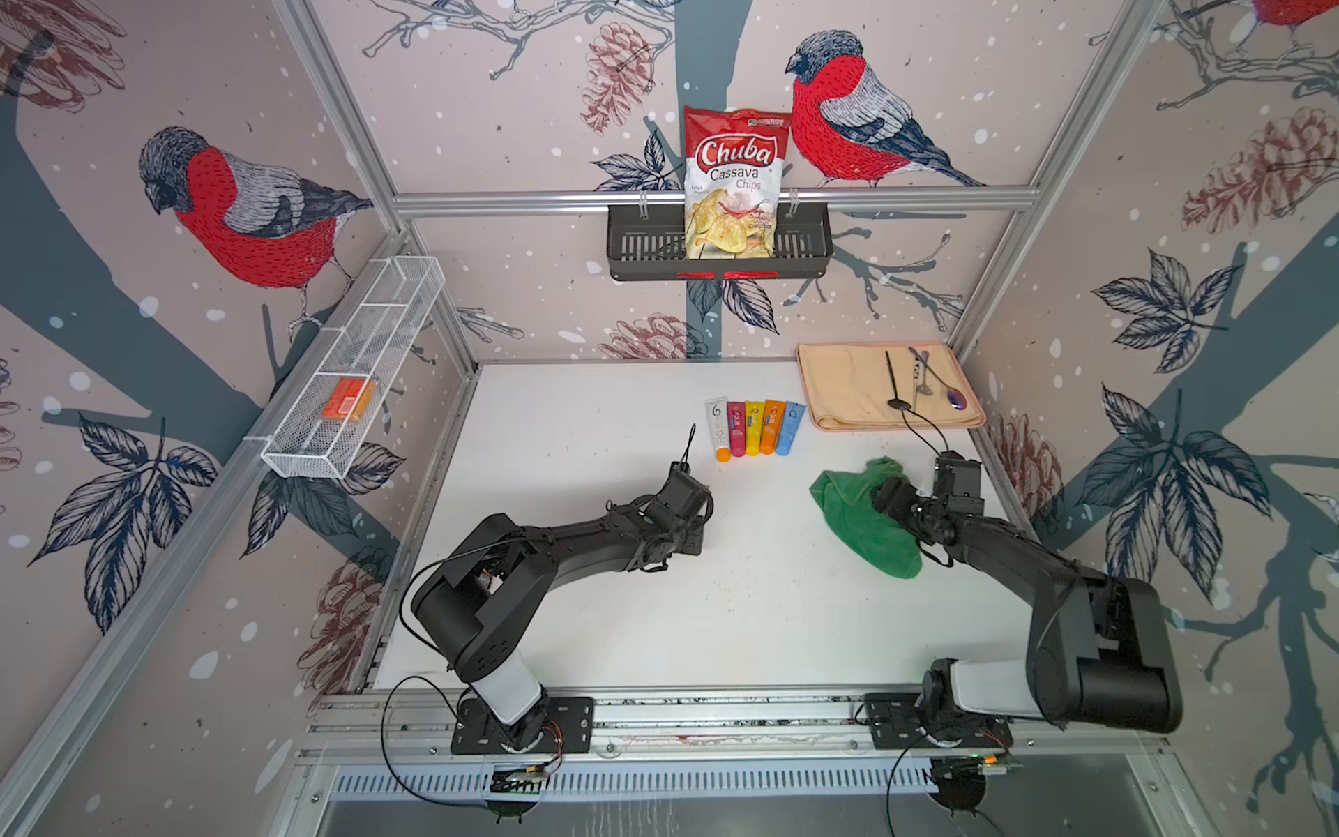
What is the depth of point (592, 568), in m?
0.572
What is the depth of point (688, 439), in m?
0.758
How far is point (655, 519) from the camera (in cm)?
72.1
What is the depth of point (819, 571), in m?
0.900
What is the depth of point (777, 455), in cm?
105.8
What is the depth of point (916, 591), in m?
0.891
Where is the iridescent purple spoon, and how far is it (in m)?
(957, 400), 1.147 m
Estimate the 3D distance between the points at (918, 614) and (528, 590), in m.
0.728
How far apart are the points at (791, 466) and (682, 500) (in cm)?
40.0
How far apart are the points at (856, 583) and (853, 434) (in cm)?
32.7
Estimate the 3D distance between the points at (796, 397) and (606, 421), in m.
0.437
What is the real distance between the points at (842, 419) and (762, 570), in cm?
37.9
